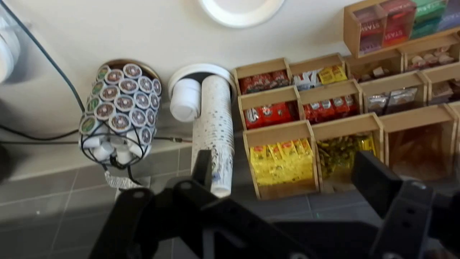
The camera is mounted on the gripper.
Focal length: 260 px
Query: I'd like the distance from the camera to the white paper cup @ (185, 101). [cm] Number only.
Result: 76.0
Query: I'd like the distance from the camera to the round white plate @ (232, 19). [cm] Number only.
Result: 68.9
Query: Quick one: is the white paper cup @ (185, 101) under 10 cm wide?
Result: Yes
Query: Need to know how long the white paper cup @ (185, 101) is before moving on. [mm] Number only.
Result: 132
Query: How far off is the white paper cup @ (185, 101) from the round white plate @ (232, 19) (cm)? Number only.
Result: 25.6
